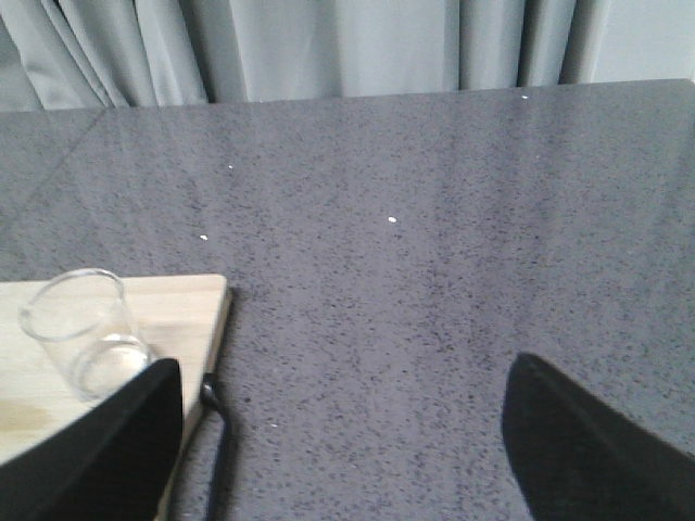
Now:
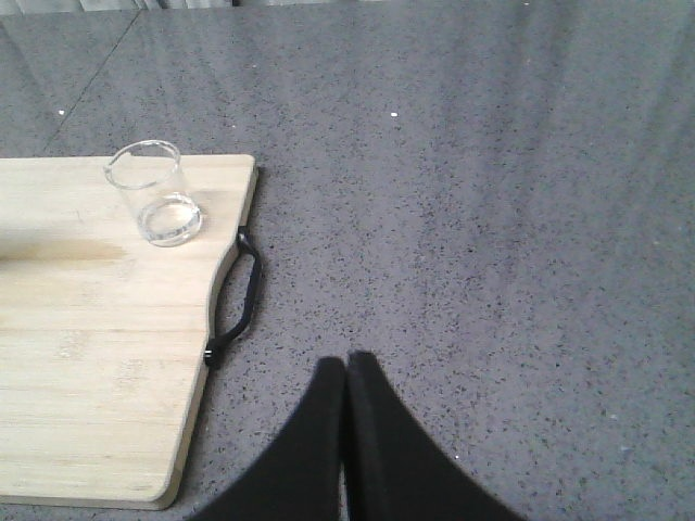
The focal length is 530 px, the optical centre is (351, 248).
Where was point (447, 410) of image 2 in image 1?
out of view
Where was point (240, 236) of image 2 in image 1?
[206, 387]
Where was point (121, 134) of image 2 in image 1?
[67, 249]
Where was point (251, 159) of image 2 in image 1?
[222, 279]
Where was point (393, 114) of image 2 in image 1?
[391, 219]
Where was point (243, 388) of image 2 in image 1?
out of view
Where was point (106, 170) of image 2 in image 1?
[24, 313]
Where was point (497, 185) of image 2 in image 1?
[527, 306]
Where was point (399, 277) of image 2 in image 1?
[418, 442]
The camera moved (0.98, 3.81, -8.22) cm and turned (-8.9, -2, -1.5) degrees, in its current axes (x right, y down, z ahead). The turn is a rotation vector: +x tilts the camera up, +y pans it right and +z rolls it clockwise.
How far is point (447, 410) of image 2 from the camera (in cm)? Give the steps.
Same point in image 1: out of view, so can't triangulate
Depth by eye ≈ 30.7 cm
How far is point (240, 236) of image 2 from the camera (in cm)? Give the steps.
Same point in image 1: (206, 387)
Lens distortion: small
Without the rotation = (206, 387) rotated by (8.9, 2, 1.5) degrees = (227, 298)
Disparity in y = 298 - 236 = 62 px
Pixels from centre = 298 - 248 = 50 px
Depth = (focal length * move down - pixels from centre * move ahead) / disparity = (530 * 3.81 - 50 * (-8.22)) / 62 = (2019.3 - (-411)) / 62 = 2430.3 / 62 = 39.2 cm
